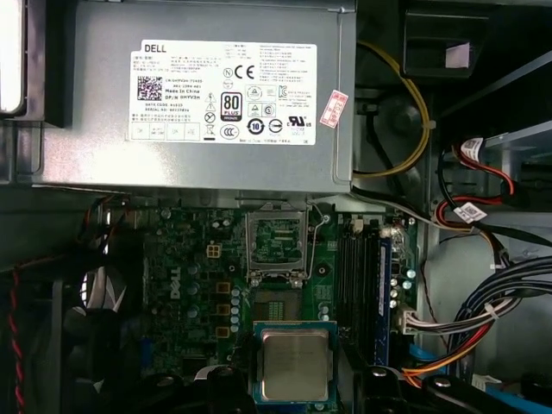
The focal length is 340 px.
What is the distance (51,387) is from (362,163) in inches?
10.14

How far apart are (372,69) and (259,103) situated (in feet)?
0.470

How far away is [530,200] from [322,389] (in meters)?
0.173

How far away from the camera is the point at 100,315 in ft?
0.597

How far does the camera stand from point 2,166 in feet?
0.437

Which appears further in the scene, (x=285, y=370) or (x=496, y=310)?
(x=496, y=310)

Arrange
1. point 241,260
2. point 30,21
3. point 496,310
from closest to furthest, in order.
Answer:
1. point 30,21
2. point 496,310
3. point 241,260

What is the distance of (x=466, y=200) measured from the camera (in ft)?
0.782

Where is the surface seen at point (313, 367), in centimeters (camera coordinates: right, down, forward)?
(1.6, 6.9, 14.9)

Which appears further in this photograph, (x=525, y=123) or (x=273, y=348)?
(x=525, y=123)

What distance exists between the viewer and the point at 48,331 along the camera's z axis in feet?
0.462

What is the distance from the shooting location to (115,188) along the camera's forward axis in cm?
16.3

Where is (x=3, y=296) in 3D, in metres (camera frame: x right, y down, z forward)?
(-0.109, 0.034, 0.135)

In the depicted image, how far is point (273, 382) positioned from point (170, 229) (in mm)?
171

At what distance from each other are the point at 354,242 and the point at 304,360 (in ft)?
0.488

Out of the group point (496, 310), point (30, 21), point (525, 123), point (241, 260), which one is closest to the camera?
point (30, 21)

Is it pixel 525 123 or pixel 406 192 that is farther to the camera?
pixel 406 192

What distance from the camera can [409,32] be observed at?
14.6cm

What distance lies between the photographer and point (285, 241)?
0.938ft

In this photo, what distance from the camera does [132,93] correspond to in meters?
0.141

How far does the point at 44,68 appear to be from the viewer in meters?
0.129

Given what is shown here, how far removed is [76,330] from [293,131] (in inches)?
5.76

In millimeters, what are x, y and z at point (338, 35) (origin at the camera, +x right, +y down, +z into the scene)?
(26, -74, 143)
